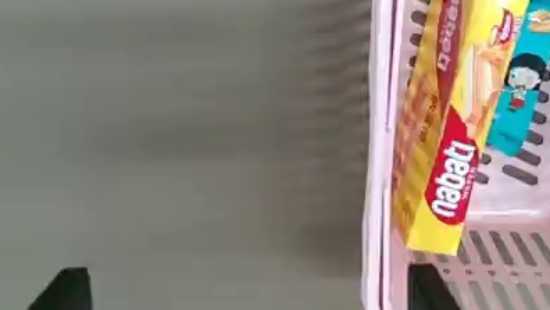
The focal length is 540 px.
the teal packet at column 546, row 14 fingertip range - 325 millimeters.
